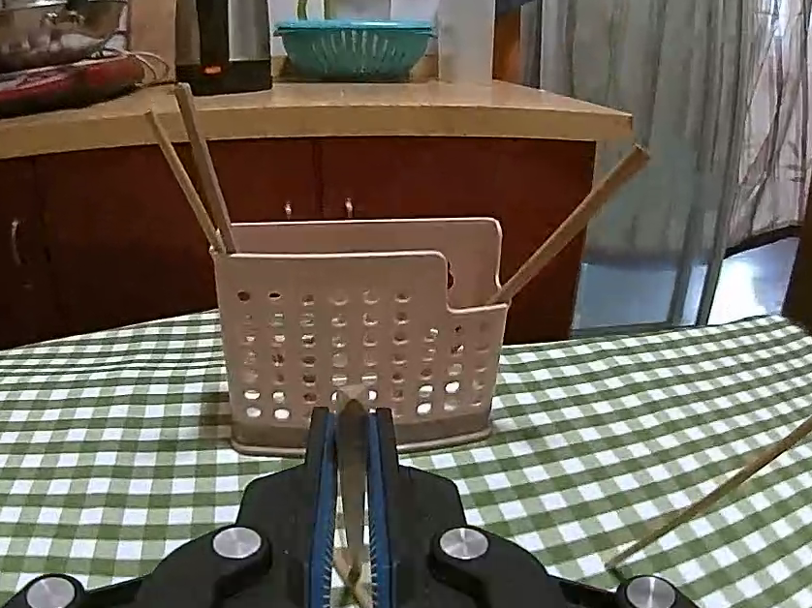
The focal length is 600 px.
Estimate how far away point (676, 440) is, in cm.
39.5
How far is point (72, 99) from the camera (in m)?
0.76
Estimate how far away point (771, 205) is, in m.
1.79
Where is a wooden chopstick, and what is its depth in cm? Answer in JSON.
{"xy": [635, 160], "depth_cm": 30.3}
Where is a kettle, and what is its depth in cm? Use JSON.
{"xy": [220, 2], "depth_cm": 75.7}
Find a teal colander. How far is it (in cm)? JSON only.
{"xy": [323, 45], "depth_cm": 94.1}
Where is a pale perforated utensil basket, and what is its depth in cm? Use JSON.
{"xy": [333, 313], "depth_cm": 35.5}
